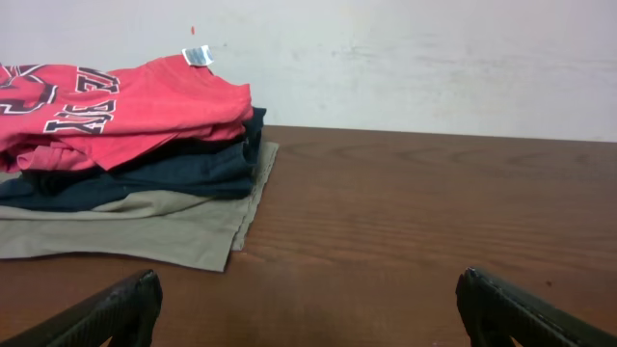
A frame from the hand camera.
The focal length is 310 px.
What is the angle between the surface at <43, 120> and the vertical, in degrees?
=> 77 deg
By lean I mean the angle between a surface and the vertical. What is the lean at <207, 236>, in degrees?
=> 83 deg
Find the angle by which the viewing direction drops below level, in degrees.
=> 32 deg
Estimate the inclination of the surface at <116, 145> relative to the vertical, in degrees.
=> 27 deg
